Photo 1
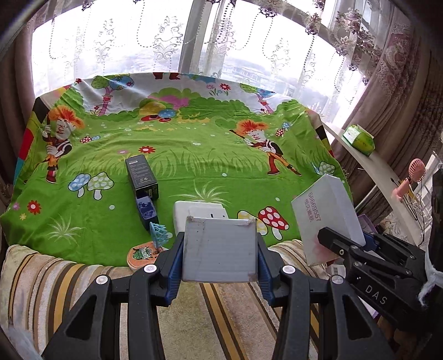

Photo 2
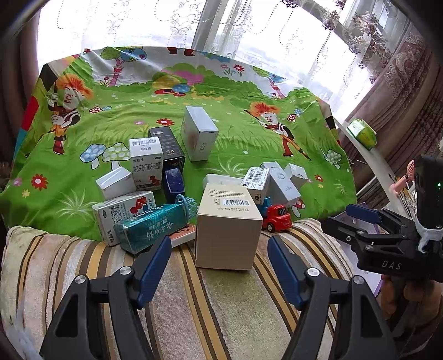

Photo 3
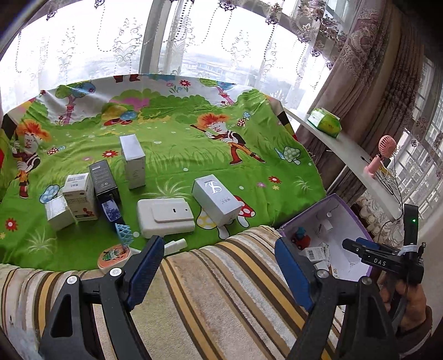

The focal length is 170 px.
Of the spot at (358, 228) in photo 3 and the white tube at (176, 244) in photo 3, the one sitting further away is the spot at (358, 228) in photo 3.
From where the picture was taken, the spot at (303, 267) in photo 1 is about 182 millimeters away.
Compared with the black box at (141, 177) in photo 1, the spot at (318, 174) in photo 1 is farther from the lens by 157 millimeters.
